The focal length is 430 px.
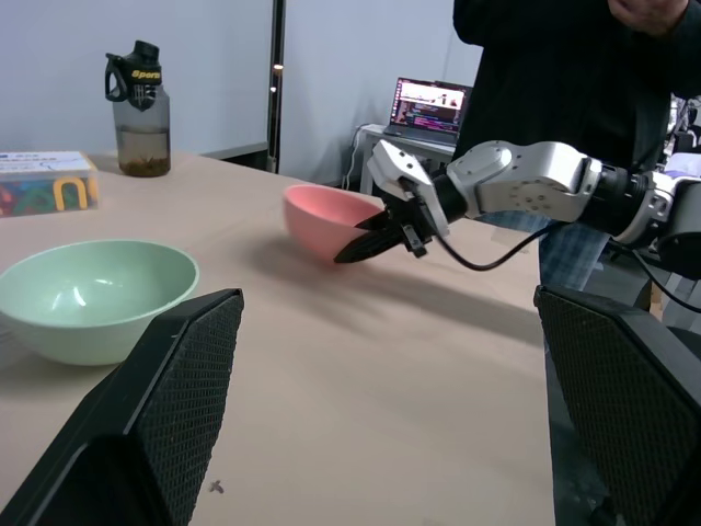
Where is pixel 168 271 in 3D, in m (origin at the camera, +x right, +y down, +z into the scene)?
(-0.157, 0.002, 0.367)

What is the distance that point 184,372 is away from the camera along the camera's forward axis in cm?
7.0

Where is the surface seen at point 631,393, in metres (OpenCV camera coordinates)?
(0.045, 0.020, 0.069)

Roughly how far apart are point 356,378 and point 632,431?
273mm

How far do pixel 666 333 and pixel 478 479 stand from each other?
0.740 feet

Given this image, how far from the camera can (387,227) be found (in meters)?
0.432

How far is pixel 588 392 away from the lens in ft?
0.268

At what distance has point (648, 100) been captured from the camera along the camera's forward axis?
0.817 metres

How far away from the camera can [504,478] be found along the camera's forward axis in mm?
265

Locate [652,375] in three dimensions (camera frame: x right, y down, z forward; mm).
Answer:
(45, 16, 65)

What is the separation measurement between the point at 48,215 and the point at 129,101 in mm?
227

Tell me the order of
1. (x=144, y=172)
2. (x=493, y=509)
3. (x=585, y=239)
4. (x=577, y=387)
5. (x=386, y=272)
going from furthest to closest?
(x=585, y=239) → (x=144, y=172) → (x=386, y=272) → (x=493, y=509) → (x=577, y=387)

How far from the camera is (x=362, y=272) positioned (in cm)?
48.9

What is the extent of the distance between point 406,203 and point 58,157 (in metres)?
0.498

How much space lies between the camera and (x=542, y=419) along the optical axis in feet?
1.031

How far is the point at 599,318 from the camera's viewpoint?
0.253ft

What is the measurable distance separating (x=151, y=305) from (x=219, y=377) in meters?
0.312

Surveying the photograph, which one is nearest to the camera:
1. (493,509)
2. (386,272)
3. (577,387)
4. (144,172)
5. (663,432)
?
(663,432)

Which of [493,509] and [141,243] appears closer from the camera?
[493,509]

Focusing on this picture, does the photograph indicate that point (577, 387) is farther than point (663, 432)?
Yes

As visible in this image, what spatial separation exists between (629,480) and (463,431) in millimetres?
243

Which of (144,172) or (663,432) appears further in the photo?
(144,172)

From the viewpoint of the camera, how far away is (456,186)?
41.1 centimetres
